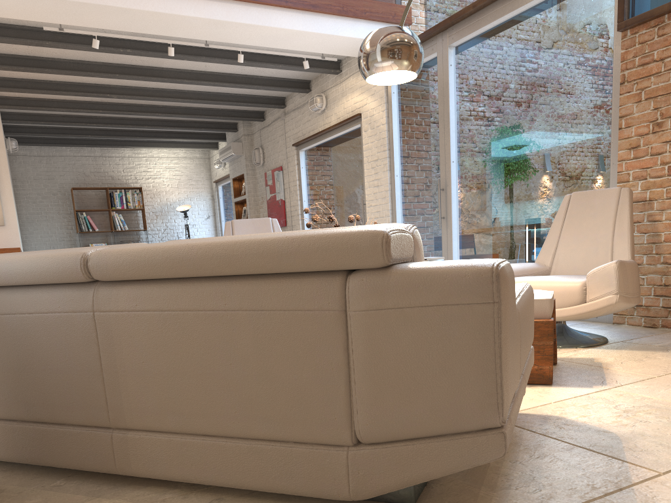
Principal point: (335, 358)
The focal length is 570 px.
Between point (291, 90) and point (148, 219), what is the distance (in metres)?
5.50

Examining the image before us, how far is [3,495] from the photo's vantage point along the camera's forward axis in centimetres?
179

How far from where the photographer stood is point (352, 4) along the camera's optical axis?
5890mm

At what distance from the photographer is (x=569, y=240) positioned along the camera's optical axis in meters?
4.02

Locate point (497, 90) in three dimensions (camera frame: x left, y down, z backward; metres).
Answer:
(-1.46, -2.42, -5.16)

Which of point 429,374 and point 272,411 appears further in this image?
point 272,411

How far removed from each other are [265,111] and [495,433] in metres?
9.45

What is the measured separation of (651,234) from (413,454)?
347 centimetres

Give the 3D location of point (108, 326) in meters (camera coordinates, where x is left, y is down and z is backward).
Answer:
(0.66, -0.09, -1.66)

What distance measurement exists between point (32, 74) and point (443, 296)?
781 cm

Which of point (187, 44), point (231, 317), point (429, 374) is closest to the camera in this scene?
point (429, 374)

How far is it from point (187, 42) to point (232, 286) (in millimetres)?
5507

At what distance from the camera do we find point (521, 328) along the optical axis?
1.61 metres

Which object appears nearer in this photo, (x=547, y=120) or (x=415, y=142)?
(x=547, y=120)

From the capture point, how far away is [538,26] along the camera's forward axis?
4.68m

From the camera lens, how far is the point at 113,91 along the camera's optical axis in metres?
7.73

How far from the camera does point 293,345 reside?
1.45 metres

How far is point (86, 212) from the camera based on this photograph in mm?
11628

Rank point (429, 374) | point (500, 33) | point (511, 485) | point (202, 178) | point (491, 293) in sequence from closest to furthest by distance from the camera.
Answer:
point (491, 293) < point (429, 374) < point (511, 485) < point (500, 33) < point (202, 178)

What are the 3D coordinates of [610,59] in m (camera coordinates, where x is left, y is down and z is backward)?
(-2.01, -2.18, -4.17)

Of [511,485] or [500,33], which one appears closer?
[511,485]

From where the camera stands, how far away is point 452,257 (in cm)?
593

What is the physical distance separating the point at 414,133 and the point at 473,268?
5568 millimetres
